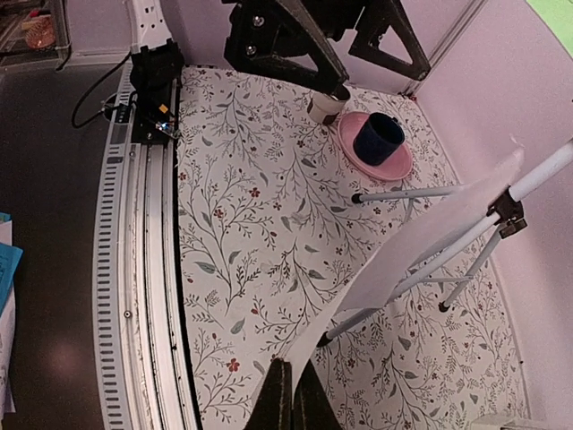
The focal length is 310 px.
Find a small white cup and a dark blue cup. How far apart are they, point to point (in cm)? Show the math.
Small white cup: at (325, 107), depth ~ 62.3 cm
Dark blue cup: at (377, 145), depth ~ 59.2 cm
Gap across the image ~ 13.5 cm
Depth gap = 62.3 - 59.2 = 3.1 cm
Total distance = sqrt(gap across the image**2 + depth gap**2) = sqrt(13.5**2 + 3.1**2) = 13.9 cm
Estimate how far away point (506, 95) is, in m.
0.60
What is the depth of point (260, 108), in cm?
63.5
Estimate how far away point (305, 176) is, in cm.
58.2
